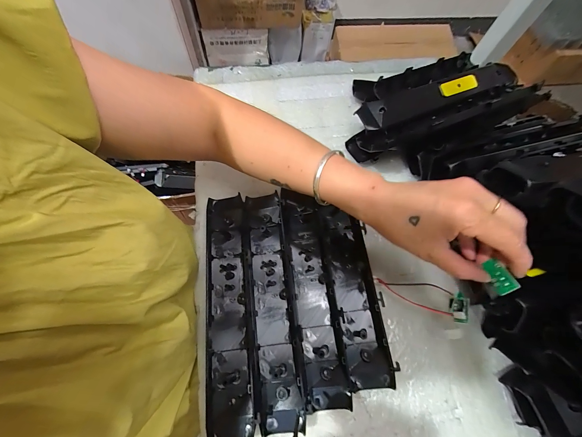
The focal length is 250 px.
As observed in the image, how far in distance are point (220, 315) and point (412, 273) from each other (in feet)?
0.835

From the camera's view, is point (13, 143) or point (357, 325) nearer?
point (13, 143)

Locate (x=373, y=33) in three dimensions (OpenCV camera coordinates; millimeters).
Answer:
(416, -937, 1281)

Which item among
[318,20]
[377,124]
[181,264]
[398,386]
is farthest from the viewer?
[318,20]

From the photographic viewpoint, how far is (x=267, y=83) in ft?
1.536

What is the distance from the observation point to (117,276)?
0.568 ft

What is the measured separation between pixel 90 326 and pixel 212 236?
186mm

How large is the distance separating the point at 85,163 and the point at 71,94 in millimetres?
43

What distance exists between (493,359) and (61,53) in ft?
1.610

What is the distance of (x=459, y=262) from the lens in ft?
0.690

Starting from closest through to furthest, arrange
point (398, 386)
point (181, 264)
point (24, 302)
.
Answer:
point (24, 302), point (181, 264), point (398, 386)

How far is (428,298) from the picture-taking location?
1.078ft

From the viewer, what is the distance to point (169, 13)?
1177 mm

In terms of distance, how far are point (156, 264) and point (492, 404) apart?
394 millimetres

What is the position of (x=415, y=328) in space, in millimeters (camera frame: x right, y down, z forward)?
(155, 137, 316)

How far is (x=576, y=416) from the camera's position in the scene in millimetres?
237

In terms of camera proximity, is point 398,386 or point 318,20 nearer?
point 398,386

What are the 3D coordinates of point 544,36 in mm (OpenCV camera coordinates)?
(1221, -874, 1221)

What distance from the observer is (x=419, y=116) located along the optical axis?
38.0 cm

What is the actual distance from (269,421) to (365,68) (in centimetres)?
57.3

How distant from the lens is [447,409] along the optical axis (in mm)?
287

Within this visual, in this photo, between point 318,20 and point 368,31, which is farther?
point 318,20

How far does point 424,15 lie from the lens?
124.6cm
